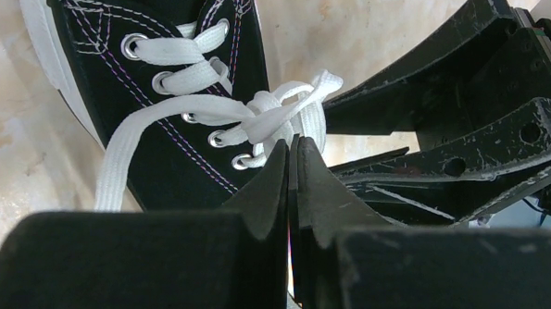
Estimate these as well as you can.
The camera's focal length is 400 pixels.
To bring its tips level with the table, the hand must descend 0.075 m.
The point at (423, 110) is 0.073 m above the table.
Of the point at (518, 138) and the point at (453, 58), the point at (453, 58) is lower.
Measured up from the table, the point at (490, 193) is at 0.122 m.
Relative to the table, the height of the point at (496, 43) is 0.109 m.
